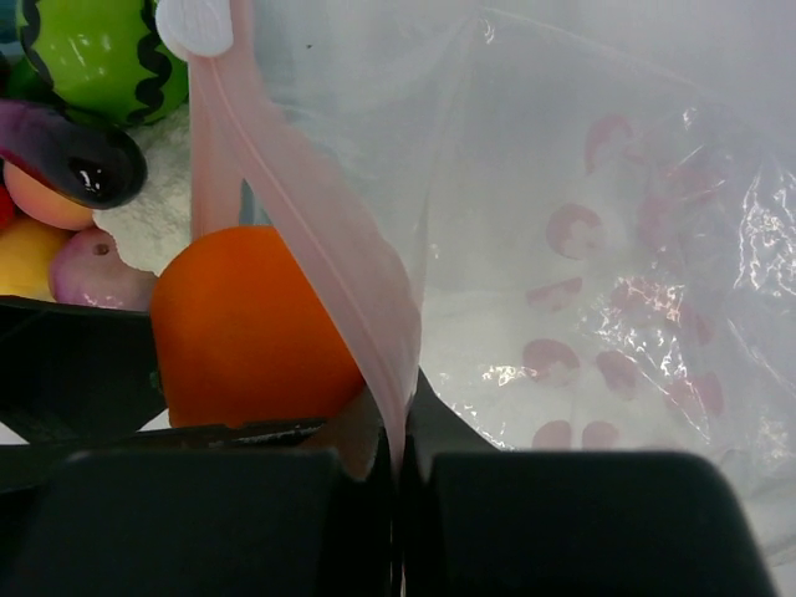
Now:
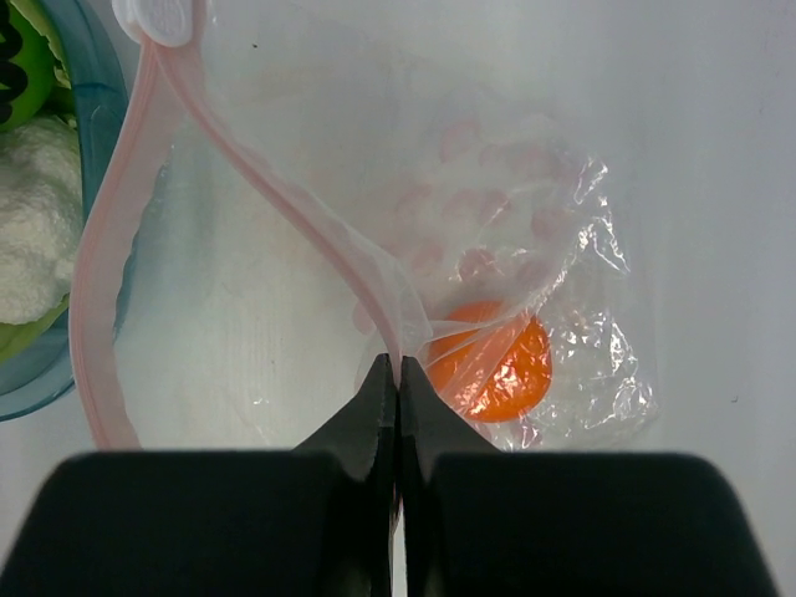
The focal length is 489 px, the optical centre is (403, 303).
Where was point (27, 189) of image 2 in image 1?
[182, 165]
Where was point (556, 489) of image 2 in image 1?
on the gripper
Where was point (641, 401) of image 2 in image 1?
out of view
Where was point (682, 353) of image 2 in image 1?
out of view
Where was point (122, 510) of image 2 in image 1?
on the gripper
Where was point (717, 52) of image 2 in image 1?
out of view
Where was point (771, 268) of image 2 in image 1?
out of view
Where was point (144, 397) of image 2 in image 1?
hidden
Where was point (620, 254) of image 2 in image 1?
out of view
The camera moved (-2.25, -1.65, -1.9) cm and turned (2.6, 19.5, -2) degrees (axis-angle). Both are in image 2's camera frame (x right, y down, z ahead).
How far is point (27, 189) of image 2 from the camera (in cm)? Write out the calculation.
Same point in image 1: (182, 165)
Lens distortion: small
With the camera's turn undone = (182, 165) rotated by (-2.6, -19.5, 2) degrees = (-54, 144)
Shift in x = -54 − 27 = -81 px
Pixels from centre = -54 − 403 = -457 px
Depth = (focal length × move right − pixels from centre × move ahead) ÷ shift = (489 × (-2.25) − (-457) × (-1.9)) ÷ (-81) = (-1100.25 − 868.3) ÷ (-81) = -1968.55 ÷ (-81) = 24.3 cm
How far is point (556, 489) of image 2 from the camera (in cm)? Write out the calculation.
Same point in image 1: it moves with the camera, so can't triangulate
Estimated depth ≈ 3.3 cm
